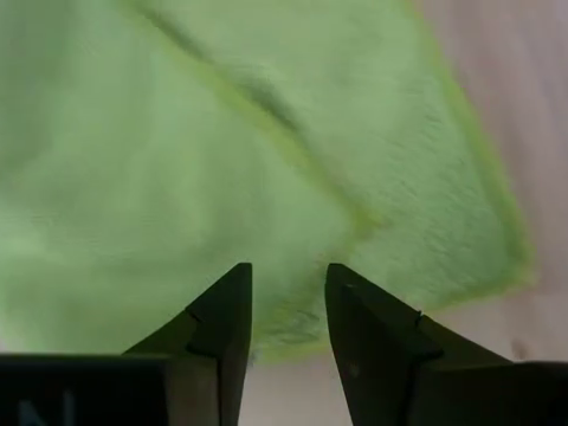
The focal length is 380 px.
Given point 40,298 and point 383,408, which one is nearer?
point 383,408

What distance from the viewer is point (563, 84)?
0.112m

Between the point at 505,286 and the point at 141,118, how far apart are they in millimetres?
129

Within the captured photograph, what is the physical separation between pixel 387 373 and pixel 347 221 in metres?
0.055

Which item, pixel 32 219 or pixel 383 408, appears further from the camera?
pixel 32 219

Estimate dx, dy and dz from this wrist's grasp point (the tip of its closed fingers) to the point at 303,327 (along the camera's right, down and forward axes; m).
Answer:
(0.004, 0.016, 0.013)

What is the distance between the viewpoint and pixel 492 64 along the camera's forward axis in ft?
0.378

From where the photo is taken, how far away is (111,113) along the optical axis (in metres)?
0.137

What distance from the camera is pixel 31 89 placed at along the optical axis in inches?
5.64

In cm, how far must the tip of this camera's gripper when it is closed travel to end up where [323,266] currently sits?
1.6

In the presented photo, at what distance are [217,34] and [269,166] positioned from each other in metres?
0.049

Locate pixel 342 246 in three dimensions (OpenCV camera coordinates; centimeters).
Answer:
(1.8, 1.1, 12.1)

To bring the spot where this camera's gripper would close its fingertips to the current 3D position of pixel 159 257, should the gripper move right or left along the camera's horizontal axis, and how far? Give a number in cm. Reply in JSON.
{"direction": "left", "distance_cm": 4.6}

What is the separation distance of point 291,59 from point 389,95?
0.110 ft

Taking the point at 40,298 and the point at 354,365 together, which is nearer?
the point at 354,365

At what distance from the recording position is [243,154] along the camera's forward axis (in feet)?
0.418

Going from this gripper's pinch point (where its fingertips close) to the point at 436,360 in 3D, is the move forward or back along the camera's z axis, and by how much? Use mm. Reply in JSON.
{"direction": "back", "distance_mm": 50}

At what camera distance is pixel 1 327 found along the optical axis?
14.3 cm

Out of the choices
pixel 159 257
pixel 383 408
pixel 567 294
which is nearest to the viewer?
pixel 383 408

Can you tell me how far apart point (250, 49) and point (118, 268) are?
9.0 centimetres

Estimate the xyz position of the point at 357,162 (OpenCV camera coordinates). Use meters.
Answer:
(0.023, -0.016, 0.121)

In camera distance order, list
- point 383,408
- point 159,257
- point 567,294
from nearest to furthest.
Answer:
point 383,408, point 567,294, point 159,257

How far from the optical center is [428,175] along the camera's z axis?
4.62 inches

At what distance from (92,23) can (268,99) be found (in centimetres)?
7.6

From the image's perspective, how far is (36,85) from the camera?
0.469ft

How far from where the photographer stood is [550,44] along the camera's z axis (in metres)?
0.113

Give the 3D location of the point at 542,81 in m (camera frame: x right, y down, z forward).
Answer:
(0.073, -0.037, 0.113)
